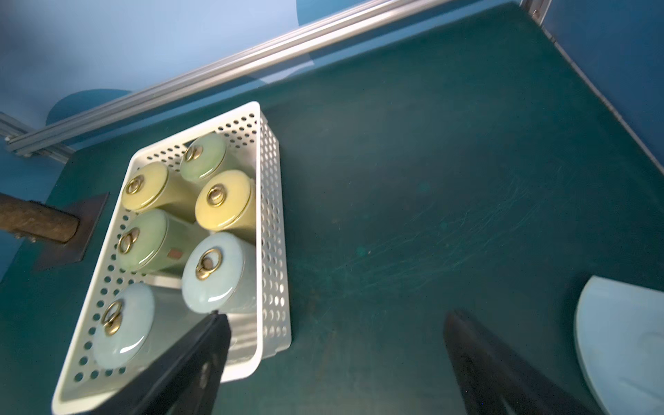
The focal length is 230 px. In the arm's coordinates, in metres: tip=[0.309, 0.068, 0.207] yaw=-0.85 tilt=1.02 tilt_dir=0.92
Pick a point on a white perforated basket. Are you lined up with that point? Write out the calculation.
White perforated basket: pixel (261, 330)
Going straight down, the gripper lands at: (385, 338)
Error right in the picture ≈ -0.109 m
Error up in the picture ≈ 0.004 m
Picture right, in the arm's axes = (cos(yaw), sin(yaw)) = (cos(-0.85), sin(-0.85)) = (0.660, -0.751)
Picture up, in the arm's axes = (-sin(yaw), cos(yaw)) = (0.751, 0.660)
Move = error right × picture right + error up × picture up = -0.109 × (0.660, -0.751) + 0.004 × (0.751, 0.660) = (-0.069, 0.084) m
Target = tip + move = (0.309, 0.068) + (-0.069, 0.084) = (0.240, 0.152) m
Length of the move = √((-0.069)² + 0.084²) = 0.109 m
Lined up (within 0.02 m)? 0.109 ≥ 0.02, so no
